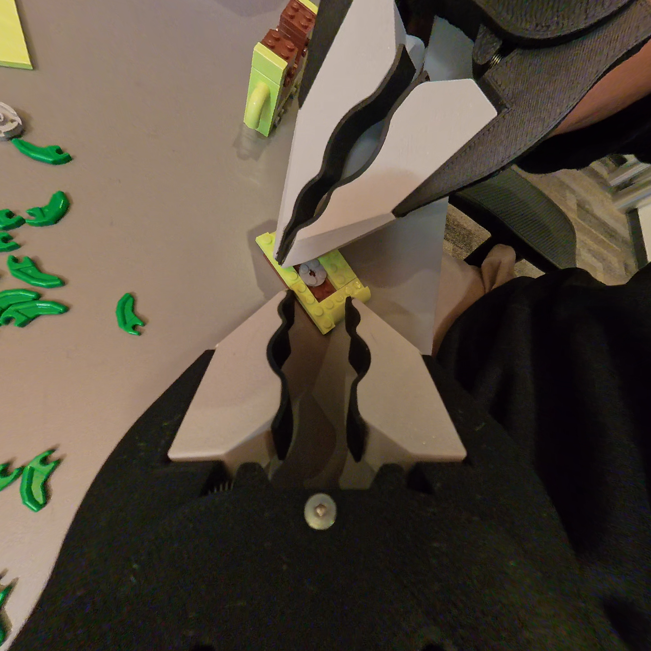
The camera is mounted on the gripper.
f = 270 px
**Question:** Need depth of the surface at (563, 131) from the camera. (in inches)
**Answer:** 4.9 inches, roughly.

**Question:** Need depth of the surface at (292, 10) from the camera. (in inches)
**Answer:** 6.0 inches, roughly.

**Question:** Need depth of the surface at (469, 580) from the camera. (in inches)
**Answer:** 1.7 inches, roughly.

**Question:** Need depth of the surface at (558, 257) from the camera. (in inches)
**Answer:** 12.9 inches, roughly.

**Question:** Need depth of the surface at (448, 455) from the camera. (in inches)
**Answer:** 2.5 inches, roughly.

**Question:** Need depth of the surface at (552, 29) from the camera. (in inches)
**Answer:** 2.8 inches, roughly.

